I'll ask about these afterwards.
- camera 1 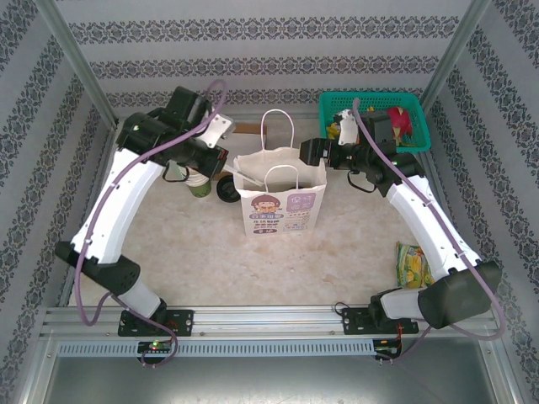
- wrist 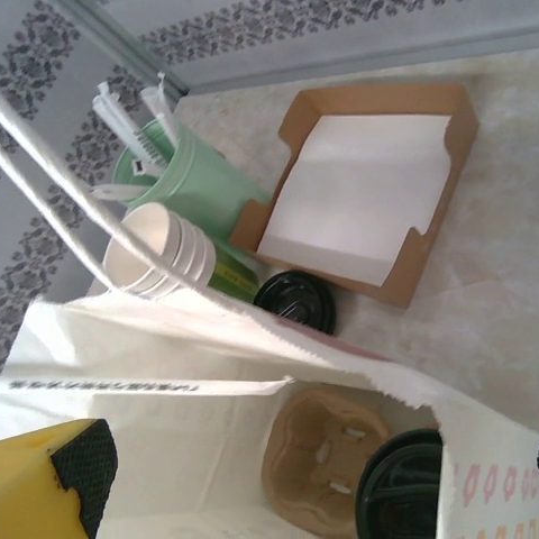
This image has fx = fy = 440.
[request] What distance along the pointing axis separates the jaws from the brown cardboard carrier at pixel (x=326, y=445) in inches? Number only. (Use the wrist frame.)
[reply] 8.7
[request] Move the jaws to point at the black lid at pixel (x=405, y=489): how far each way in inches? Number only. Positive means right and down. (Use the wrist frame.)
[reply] [1.6, 5.1]
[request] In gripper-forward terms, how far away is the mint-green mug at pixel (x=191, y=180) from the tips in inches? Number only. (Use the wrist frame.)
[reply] 14.8
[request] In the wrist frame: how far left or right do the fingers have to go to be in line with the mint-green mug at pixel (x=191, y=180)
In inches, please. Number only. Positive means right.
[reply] -5.3
